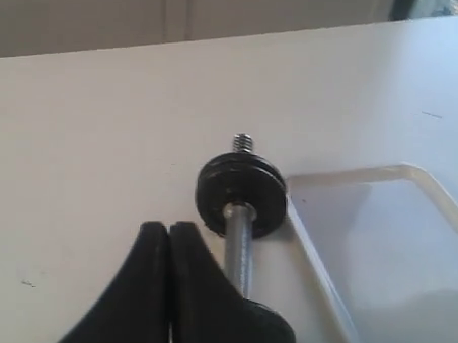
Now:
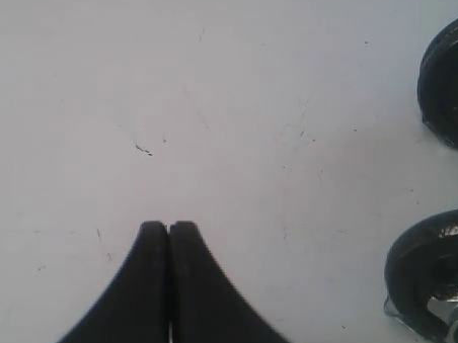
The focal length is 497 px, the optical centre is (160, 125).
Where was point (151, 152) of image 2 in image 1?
[34, 284]
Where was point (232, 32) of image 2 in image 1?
[79, 171]
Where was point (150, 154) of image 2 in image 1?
[33, 286]
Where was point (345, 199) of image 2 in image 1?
hidden
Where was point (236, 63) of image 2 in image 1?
[84, 198]
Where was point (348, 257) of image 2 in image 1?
hidden
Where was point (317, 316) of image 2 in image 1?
out of view
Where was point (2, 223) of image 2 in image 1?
out of view
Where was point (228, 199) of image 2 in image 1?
[84, 310]
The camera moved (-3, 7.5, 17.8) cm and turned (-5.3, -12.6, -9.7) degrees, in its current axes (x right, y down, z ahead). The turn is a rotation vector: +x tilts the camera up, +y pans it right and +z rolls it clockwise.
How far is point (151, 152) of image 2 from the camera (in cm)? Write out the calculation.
Match in image 1: (34, 284)
Lens distortion: small
Corrected for the turn = (34, 284) rotated by (5.3, 12.6, 9.7) degrees = (127, 217)
Disparity in y = 217 - 152 = 65 px
Pixels from centre = 217 - 125 = 92 px
Depth = (focal length × move down - pixels from centre × move ahead) / disparity = (497 × 7.5 - 92 × 17.8) / 65 = (3727.5 - 1637.6) / 65 = 2089.9 / 65 = 32.2 cm
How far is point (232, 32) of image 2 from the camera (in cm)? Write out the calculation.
Match in image 1: (79, 171)
Lens distortion: small
Corrected for the turn = (79, 171) rotated by (5.3, 12.6, 9.7) degrees = (186, 120)
Disparity in y = 120 - 32 = 88 px
Pixels from centre = 120 - 125 = -5 px
Depth = (focal length × move down - pixels from centre × move ahead) / disparity = (497 × 7.5 - (-5) × 17.8) / 88 = (3727.5 - (-89)) / 88 = 3816.5 / 88 = 43.4 cm
